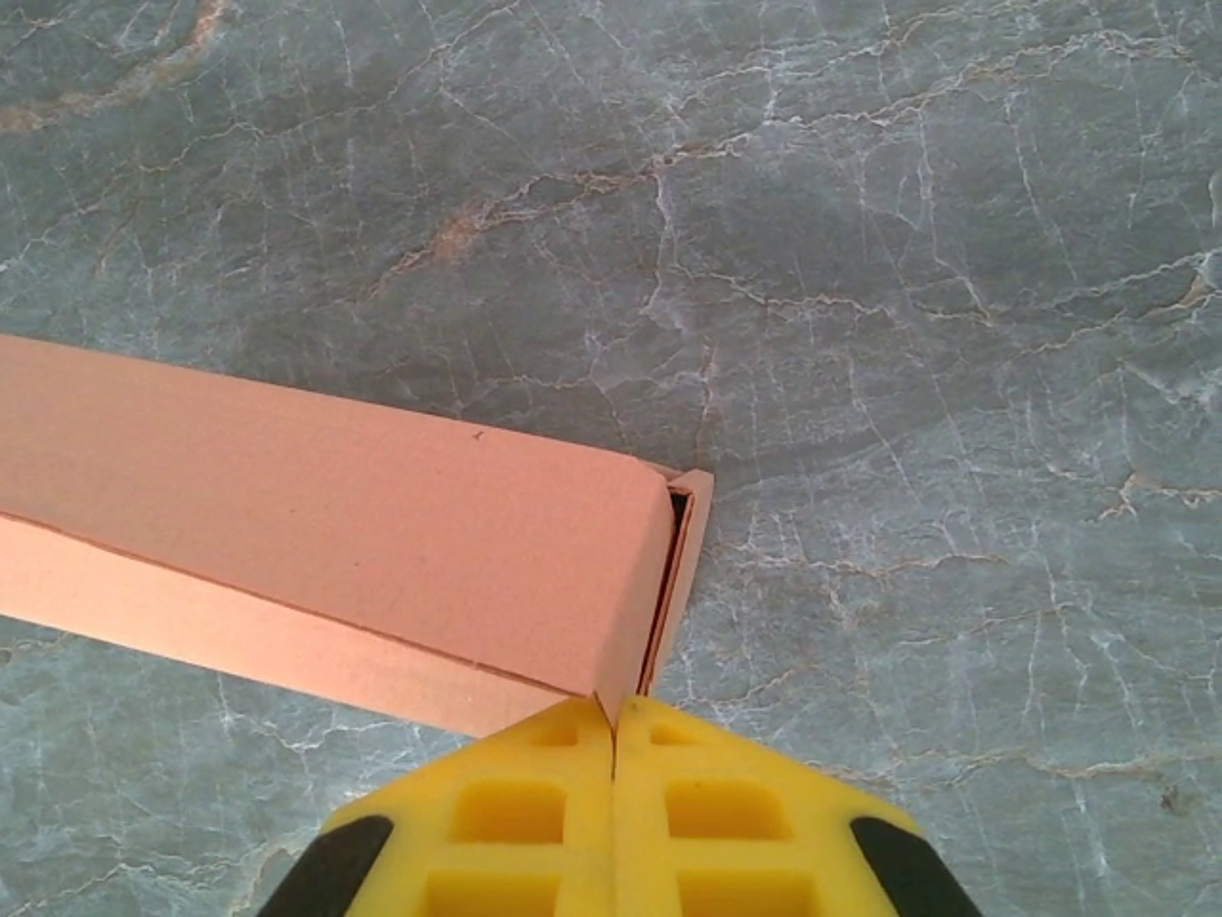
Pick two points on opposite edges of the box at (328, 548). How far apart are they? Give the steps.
Real size ≈ 4.3 cm
Opposite edges: (299, 690), (358, 404)
Size in the image = √((358 − 299)² + (690 − 404)²) = 292 px
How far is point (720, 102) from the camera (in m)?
0.206
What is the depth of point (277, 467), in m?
0.106
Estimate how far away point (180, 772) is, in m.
0.234
